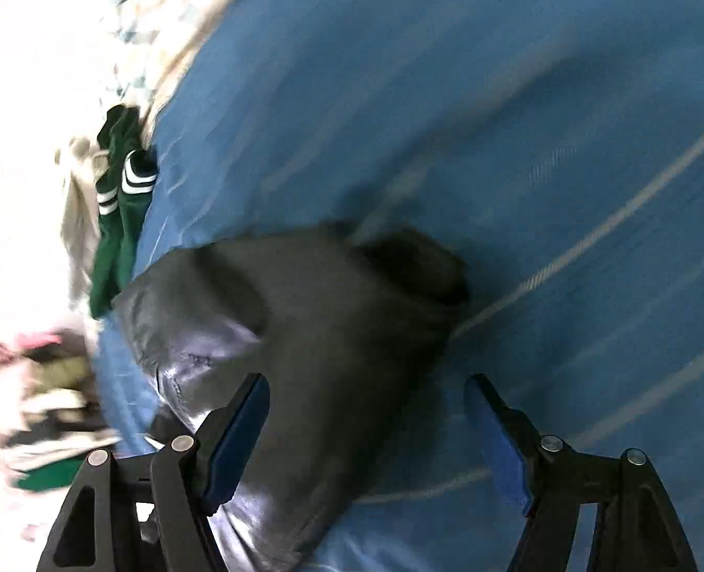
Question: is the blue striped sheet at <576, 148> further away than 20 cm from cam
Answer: no

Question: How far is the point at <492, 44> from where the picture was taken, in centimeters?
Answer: 13 cm

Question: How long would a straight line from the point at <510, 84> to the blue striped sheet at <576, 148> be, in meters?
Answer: 0.05 m

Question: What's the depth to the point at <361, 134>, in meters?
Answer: 0.18 m

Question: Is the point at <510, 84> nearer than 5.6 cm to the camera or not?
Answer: no

